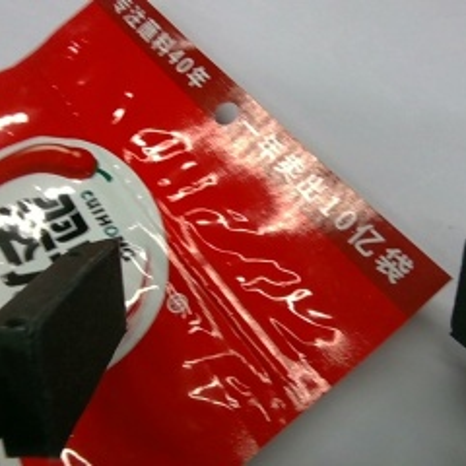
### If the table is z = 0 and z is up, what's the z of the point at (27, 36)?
about 0 millimetres

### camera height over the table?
about 107 millimetres

